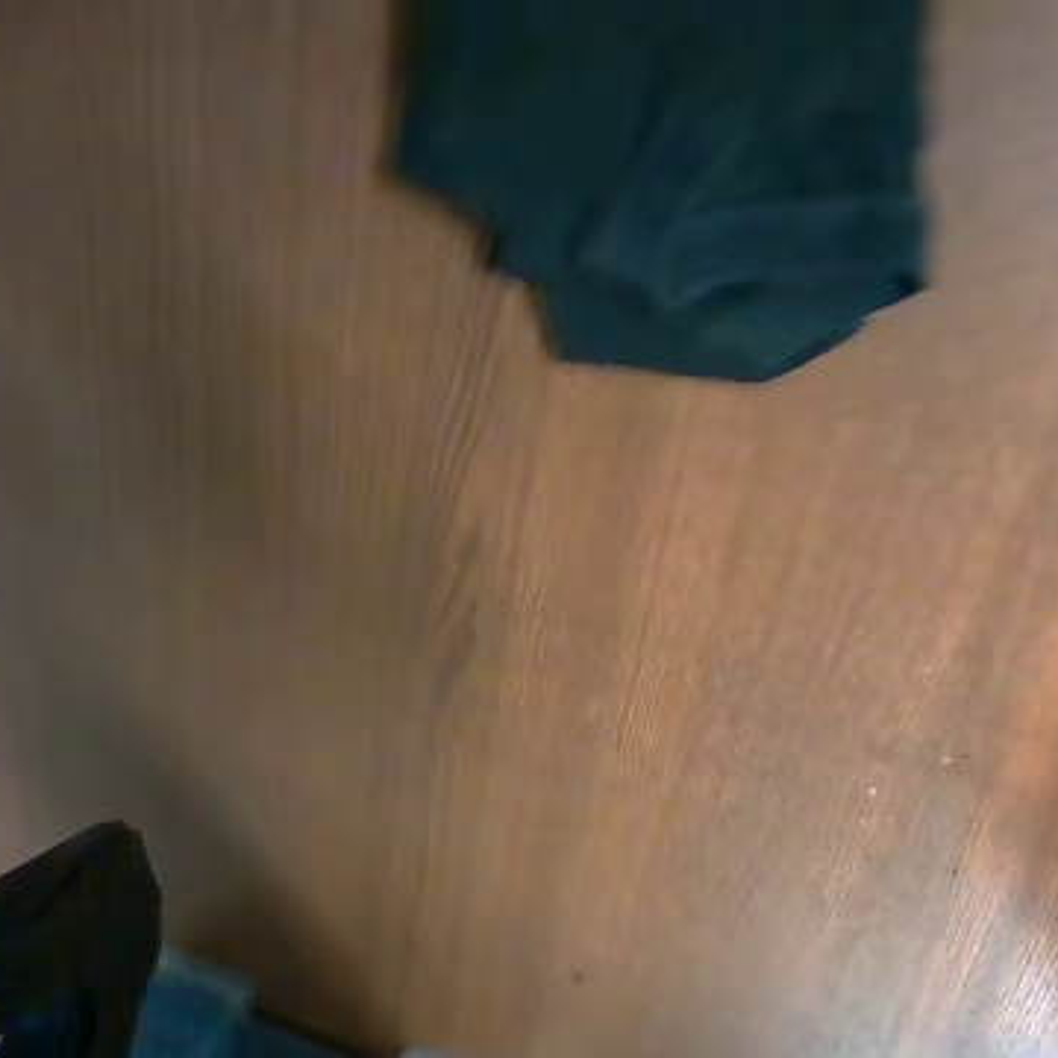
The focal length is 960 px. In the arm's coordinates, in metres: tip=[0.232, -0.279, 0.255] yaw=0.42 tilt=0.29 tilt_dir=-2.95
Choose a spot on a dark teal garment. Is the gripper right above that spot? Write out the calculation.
Dark teal garment: at (677, 177)
Where the gripper would land: (825, 368)
Error right in the image ~ -0.047 m
Error up in the image ~ 0.062 m
Image right, in the arm's axes = (cos(yaw), sin(yaw)) = (cos(0.42), sin(0.42)) = (0.913, 0.408)
Image up, in the arm's axes = (-sin(yaw), cos(yaw)) = (-0.408, 0.913)
Move = error right * image right + error up * image up = -0.047 * (0.913, 0.408) + 0.062 * (-0.408, 0.913) = (-0.068, 0.037) m
New position = tip + move = (0.232, -0.279) + (-0.068, 0.037) = (0.164, -0.242) m
Length of the move = sqrt((-0.068)**2 + 0.037**2) = 0.077 m
Lined up (within 0.02 m)? 0.077 >= 0.02, so no
